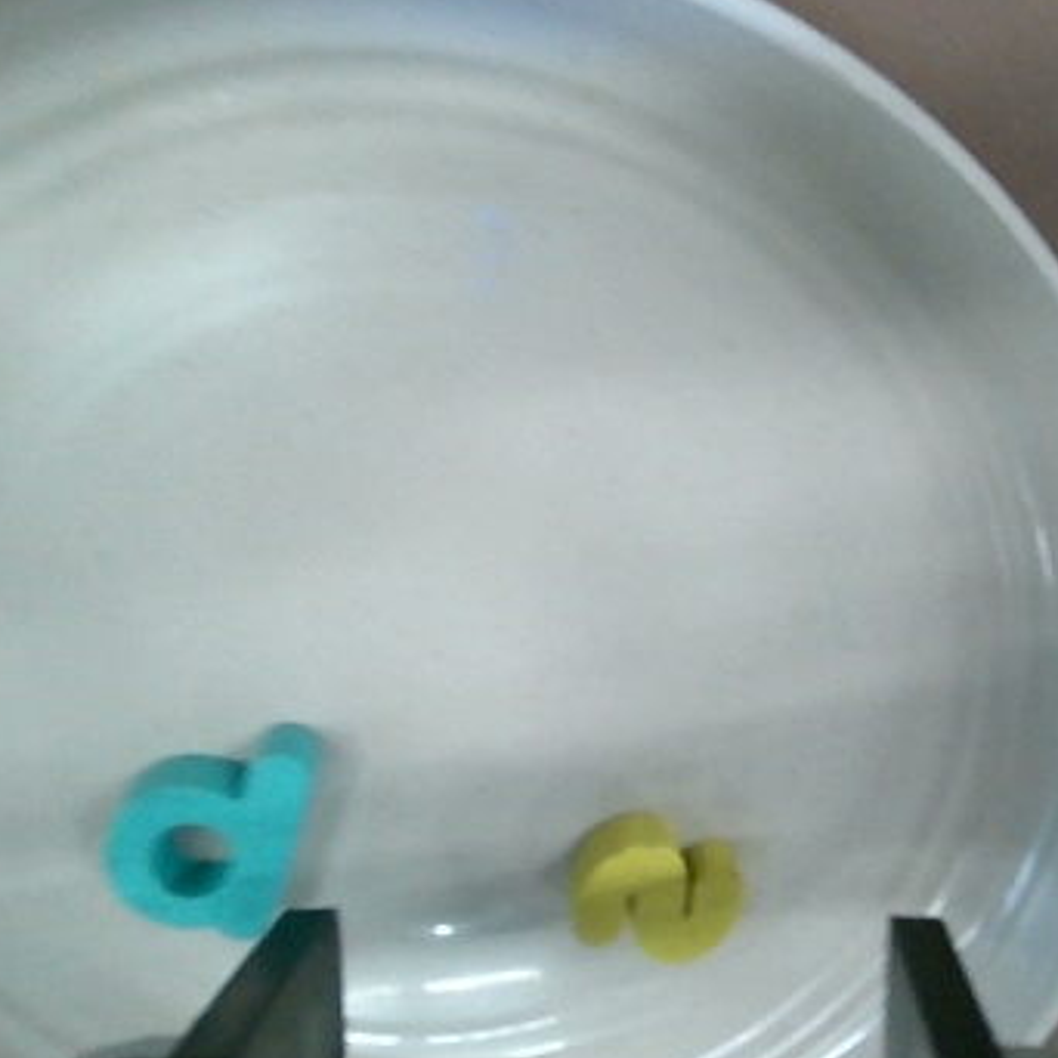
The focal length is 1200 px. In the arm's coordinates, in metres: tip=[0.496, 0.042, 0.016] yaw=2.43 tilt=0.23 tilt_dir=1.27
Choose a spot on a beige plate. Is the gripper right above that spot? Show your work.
Beige plate: pixel (1003, 341)
Spot straight below the gripper: (618, 915)
Gap right in the image: about 0.049 m
Gap up in the image: about 0.084 m
Image right, in the arm's axes = (cos(yaw), sin(yaw)) = (cos(2.43), sin(2.43)) = (-0.757, 0.653)
Image up, in the arm's axes = (-sin(yaw), cos(yaw)) = (-0.653, -0.757)
Move = gap right * image right + gap up * image up = 0.049 * (-0.757, 0.653) + 0.084 * (-0.653, -0.757) = (-0.092, -0.032) m
New position = tip + move = (0.496, 0.042) + (-0.092, -0.032) = (0.404, 0.010) m
Distance to move = sqrt((-0.092)^2 + (-0.032)^2) = 0.097 m
Lined up (within 0.02 m)? 0.097 >= 0.02, so no
